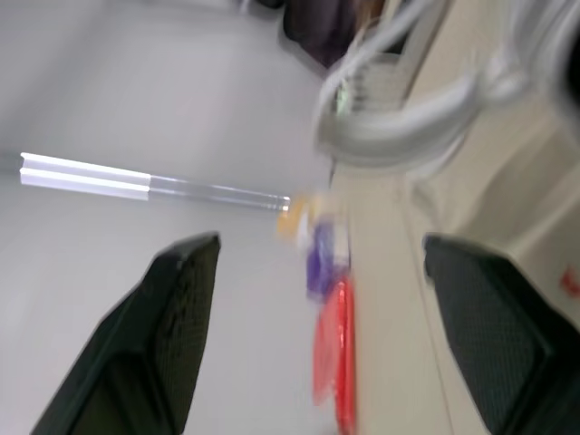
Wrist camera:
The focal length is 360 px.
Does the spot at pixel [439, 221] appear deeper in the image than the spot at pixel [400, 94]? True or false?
False
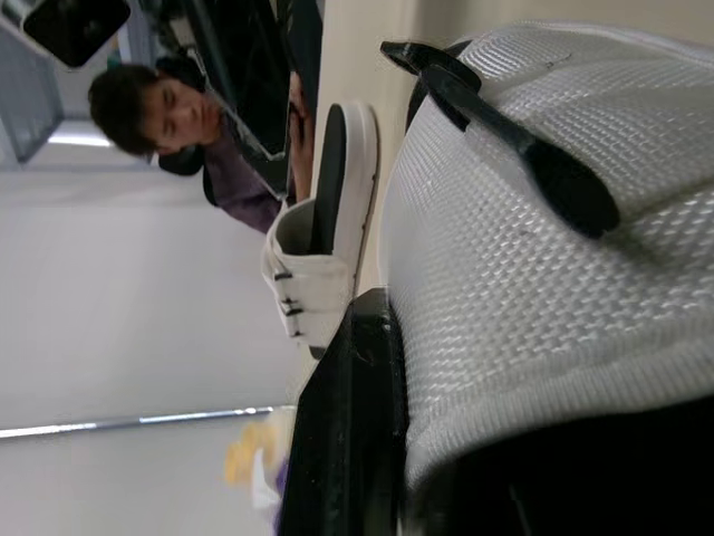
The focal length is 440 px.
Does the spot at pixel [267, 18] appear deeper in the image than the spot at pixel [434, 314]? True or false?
True
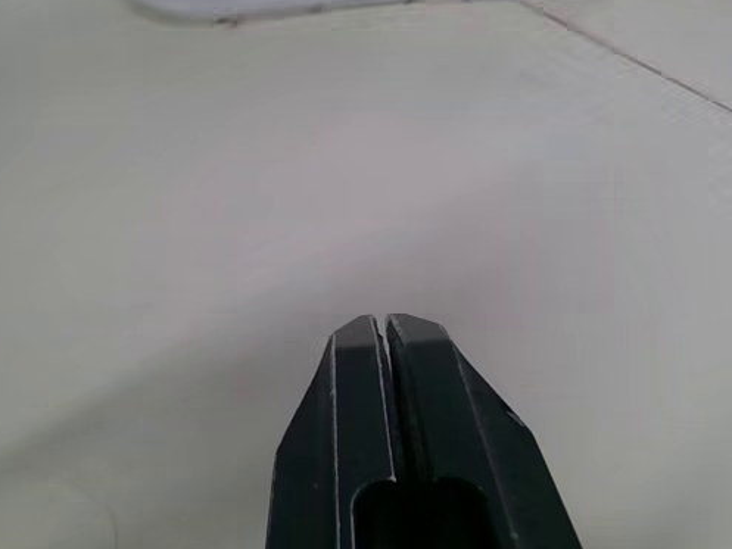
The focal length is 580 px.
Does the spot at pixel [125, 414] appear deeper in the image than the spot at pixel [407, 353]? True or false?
True
